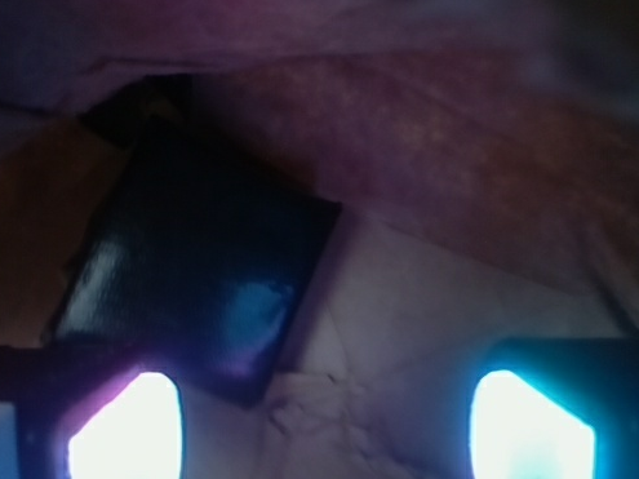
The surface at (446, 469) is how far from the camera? approximately 3.7 inches
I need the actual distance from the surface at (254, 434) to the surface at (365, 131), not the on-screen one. approximately 3.0 inches
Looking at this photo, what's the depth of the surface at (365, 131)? approximately 4.0 inches
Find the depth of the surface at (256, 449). approximately 3.8 inches
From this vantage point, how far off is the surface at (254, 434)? approximately 3.8 inches
